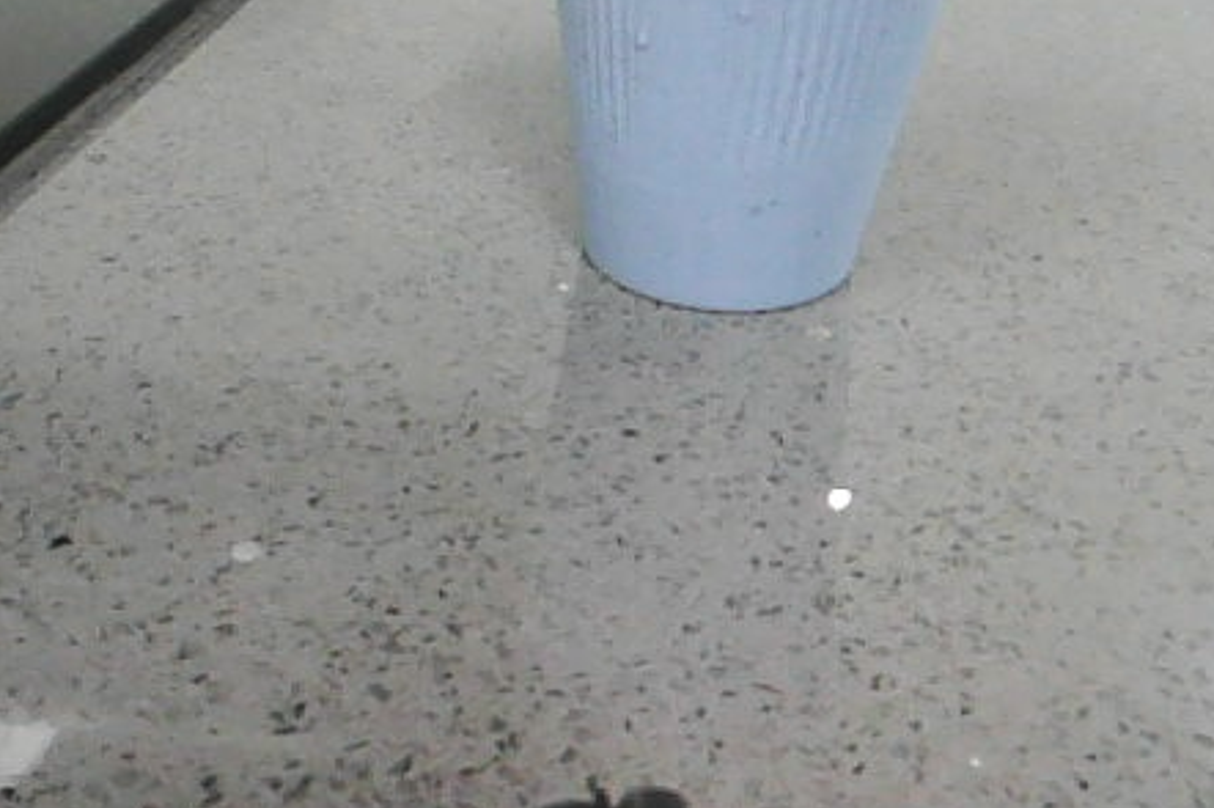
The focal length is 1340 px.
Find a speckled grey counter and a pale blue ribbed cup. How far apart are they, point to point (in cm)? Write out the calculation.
Speckled grey counter: at (284, 586), depth ≈ 18.7 cm
Pale blue ribbed cup: at (748, 81), depth ≈ 22.3 cm
Difference in the image plane ≈ 10.6 cm
Depth difference = 22.3 - 18.7 = 3.6 cm
Distance = √(difference in the image plane² + depth difference²) = √(10.6² + 3.6²) = 11.2 cm
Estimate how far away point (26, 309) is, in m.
0.243
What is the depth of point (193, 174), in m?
0.293
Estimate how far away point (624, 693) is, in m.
0.175
